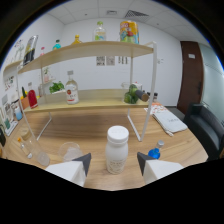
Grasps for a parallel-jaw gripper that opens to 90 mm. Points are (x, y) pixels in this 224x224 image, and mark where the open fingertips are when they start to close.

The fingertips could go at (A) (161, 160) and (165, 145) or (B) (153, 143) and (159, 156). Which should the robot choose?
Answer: B

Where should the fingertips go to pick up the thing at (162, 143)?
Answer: [[151, 146], [163, 152]]

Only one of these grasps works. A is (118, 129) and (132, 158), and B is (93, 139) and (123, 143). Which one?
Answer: A

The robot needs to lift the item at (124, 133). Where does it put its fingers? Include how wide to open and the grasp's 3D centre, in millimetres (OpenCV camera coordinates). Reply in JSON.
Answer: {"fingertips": [[101, 143], [132, 145]], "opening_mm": 61, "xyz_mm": [10, 63, 163]}

